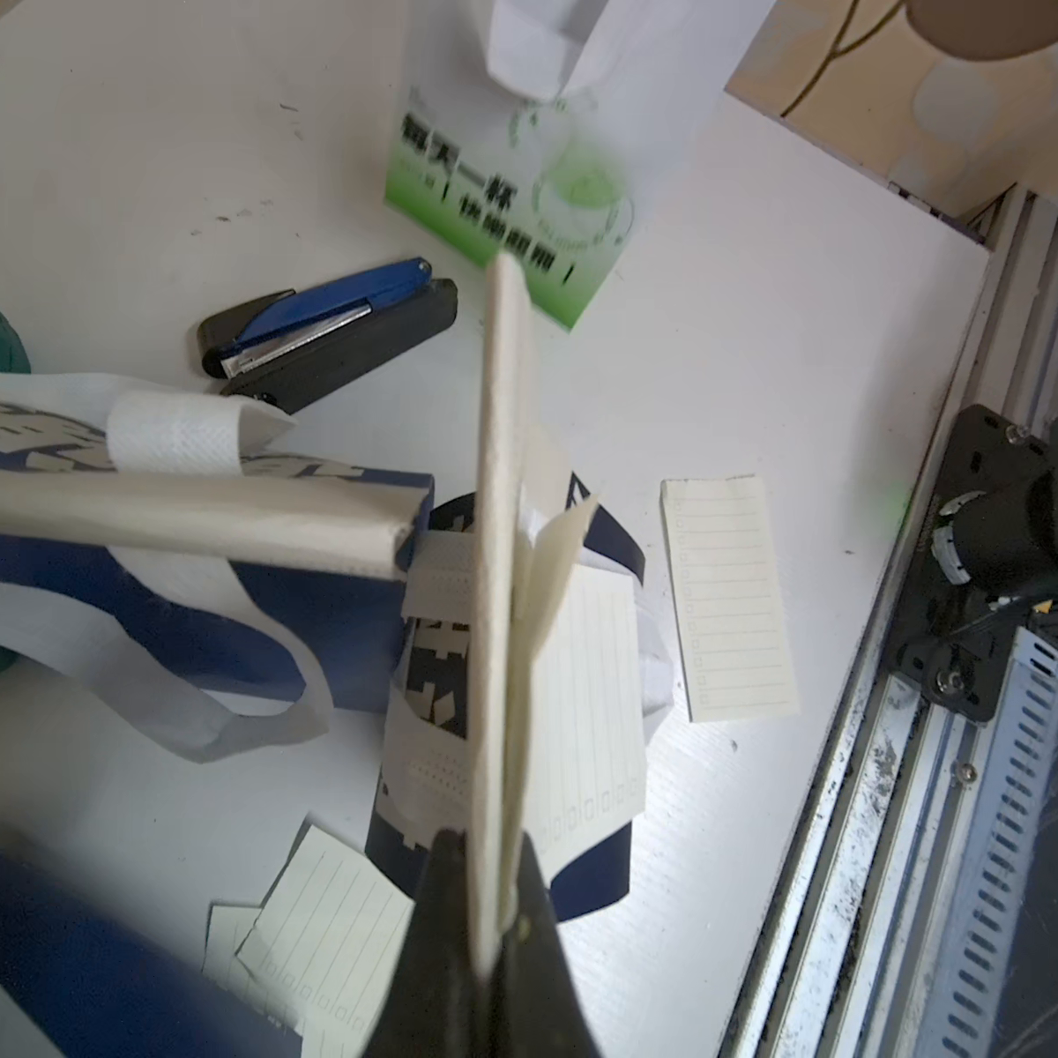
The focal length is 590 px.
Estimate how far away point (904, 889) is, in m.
0.33
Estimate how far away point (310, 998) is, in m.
0.28
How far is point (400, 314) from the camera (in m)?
0.36
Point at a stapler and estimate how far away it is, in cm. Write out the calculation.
Pixel: (287, 346)
Opposite edges: (212, 376), (455, 295)
Span in pixels = √((455 − 212)² + (376 − 295)²) = 256 px
Physical span ≈ 15.4 cm
Distance from the camera = focal length × physical span ÷ span in pixels = 590 × 15.4 ÷ 256 = 35.5 cm
